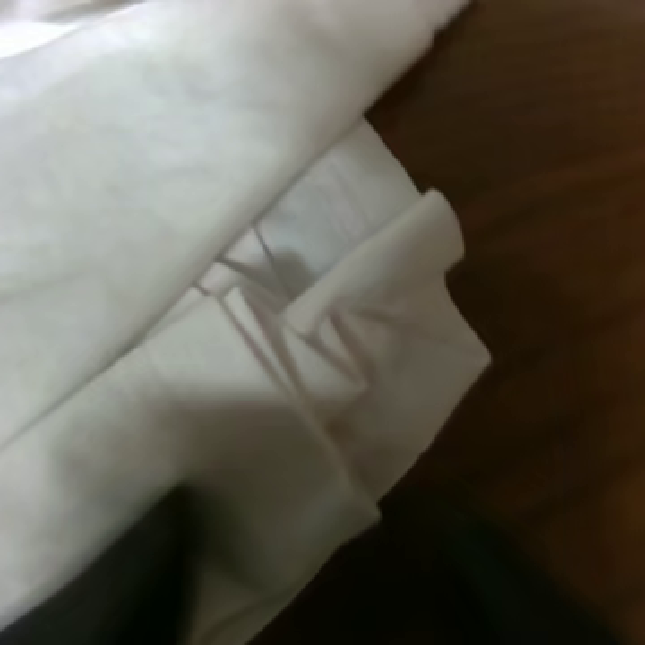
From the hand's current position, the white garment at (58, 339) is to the left.
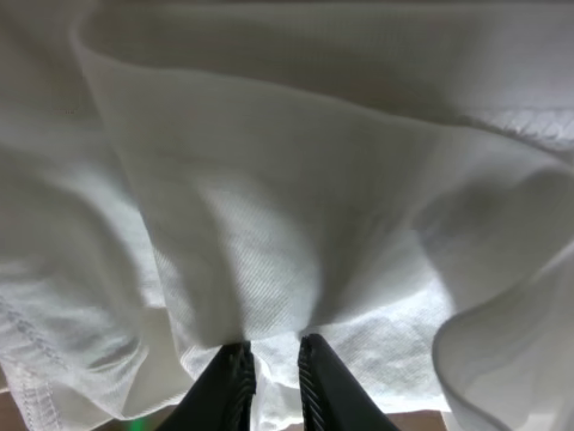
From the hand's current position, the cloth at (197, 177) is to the left.
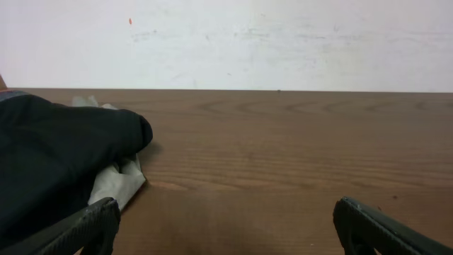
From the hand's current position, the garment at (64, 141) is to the left.
